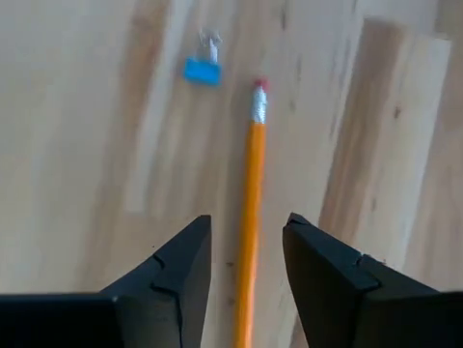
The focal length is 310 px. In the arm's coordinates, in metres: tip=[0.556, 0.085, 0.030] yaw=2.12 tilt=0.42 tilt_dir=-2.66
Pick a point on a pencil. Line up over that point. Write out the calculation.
Pencil: at (247, 213)
Where the gripper would land: (246, 224)
Gap right in the image ≈ 0.001 m
Gap up in the image ≈ 0.005 m
Image right, in the arm's axes = (cos(yaw), sin(yaw)) = (cos(2.12), sin(2.12)) = (-0.522, 0.853)
Image up, in the arm's axes = (-sin(yaw), cos(yaw)) = (-0.853, -0.522)
Move = gap right · image right + gap up · image up = 0.001 · (-0.522, 0.853) + 0.005 · (-0.853, -0.522) = (-0.005, -0.002) m
Target = tip + move = (0.556, 0.085) + (-0.005, -0.002) = (0.551, 0.083) m
Distance to move = √((-0.005)² + (-0.002)²) = 0.005 m
Lined up before the move (within 0.02 m)? 0.005 < 0.02, so yes
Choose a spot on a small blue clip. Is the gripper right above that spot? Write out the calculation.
Small blue clip: at (201, 71)
Where the gripper would land: (246, 224)
Gap right in the image ≈ -0.020 m
Gap up in the image ≈ 0.064 m
Image right, in the arm's axes = (cos(yaw), sin(yaw)) = (cos(2.12), sin(2.12)) = (-0.522, 0.853)
Image up, in the arm's axes = (-sin(yaw), cos(yaw)) = (-0.853, -0.522)
Move = gap right · image right + gap up · image up = -0.020 · (-0.522, 0.853) + 0.064 · (-0.853, -0.522) = (-0.044, -0.050) m
Target = tip + move = (0.556, 0.085) + (-0.044, -0.050) = (0.512, 0.035) m
Distance to move = √((-0.044)² + (-0.050)²) = 0.067 m
Lined up (within 0.02 m)? 0.067 ≥ 0.02, so no
